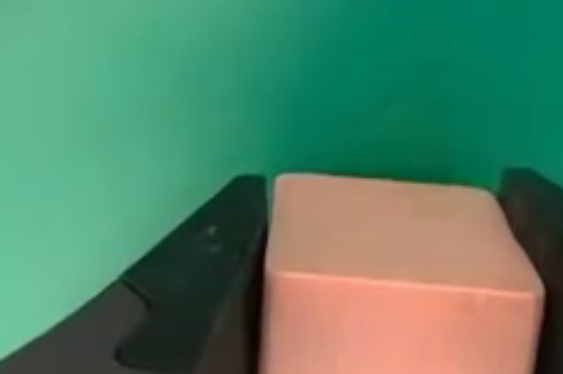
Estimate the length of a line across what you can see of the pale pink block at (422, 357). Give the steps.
Actual size ≈ 2.8 cm
Edge pixels: (260, 340), (534, 369)
Apparent size = √((534 − 260)² + (369 − 340)²) = 276 px
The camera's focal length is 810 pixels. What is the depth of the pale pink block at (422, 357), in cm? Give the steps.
Distance from the camera = focal length × actual size / apparent size = 810 × 2.8 / 276 = 8.2 cm
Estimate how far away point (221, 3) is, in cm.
12.0
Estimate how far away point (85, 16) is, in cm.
11.8
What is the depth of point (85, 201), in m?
0.13
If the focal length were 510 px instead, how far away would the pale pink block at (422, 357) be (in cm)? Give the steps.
Distance from the camera = focal length × actual size / apparent size = 510 × 2.8 / 276 = 5.2 cm
